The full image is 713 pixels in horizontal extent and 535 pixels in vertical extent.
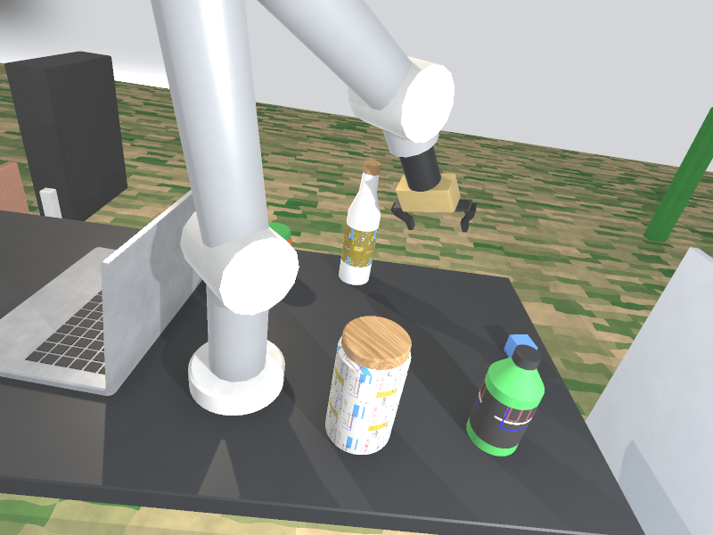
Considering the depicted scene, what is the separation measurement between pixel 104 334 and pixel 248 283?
18.2 centimetres

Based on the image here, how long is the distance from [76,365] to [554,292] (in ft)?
7.01

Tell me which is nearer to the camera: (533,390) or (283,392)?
(533,390)

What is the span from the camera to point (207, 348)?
0.59m

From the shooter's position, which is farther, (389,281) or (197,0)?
(389,281)

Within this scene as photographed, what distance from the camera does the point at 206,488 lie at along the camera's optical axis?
46.7 centimetres

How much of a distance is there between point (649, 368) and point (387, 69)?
923 millimetres

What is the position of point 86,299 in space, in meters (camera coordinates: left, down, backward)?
(0.416, 0.049, -0.680)

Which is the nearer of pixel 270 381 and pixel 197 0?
pixel 197 0

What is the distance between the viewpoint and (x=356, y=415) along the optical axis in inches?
19.25

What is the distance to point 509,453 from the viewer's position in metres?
0.56

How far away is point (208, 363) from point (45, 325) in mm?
253

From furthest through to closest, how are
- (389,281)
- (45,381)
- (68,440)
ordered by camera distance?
(389,281)
(45,381)
(68,440)

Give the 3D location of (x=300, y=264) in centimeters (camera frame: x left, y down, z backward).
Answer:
(11.1, -0.6, -88.2)

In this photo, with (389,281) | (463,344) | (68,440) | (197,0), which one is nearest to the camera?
(197,0)

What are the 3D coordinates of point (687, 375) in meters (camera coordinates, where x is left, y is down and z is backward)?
(-0.668, 0.219, -0.893)

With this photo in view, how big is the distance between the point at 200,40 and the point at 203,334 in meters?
0.44

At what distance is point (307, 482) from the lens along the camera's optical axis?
0.49 meters

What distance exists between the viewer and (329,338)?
0.70 m

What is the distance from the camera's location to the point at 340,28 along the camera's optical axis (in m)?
0.42

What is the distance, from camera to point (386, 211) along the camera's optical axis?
109.74 inches

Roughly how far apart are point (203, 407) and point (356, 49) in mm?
449

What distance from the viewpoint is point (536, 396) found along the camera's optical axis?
0.51 metres
